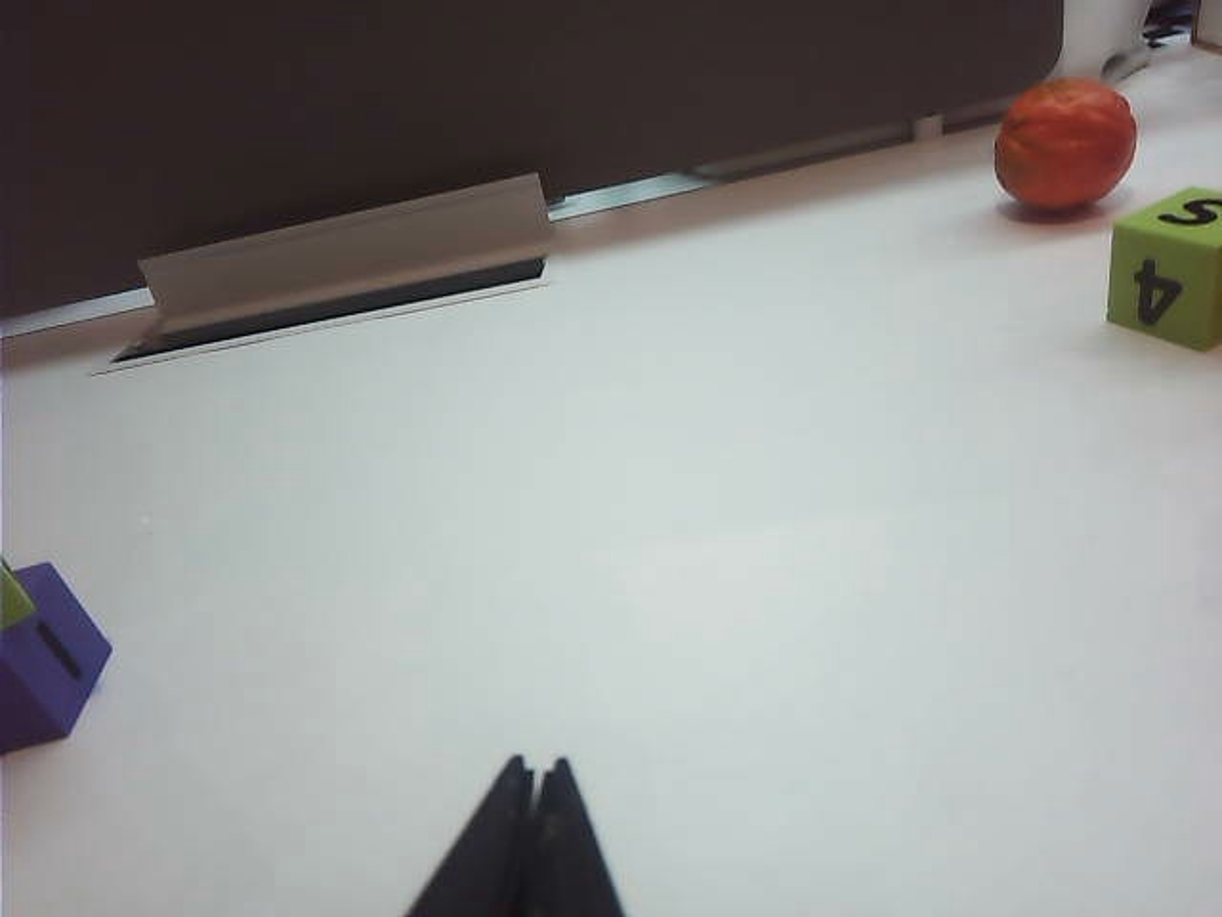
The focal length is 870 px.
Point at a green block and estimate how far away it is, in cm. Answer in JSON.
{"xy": [1165, 281], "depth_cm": 38.9}
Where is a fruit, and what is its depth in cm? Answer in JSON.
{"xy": [1066, 142], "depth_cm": 50.0}
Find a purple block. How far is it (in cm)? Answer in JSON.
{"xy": [52, 654], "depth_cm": 34.6}
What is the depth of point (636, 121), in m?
0.716
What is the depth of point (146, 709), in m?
0.345
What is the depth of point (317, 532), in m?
0.427
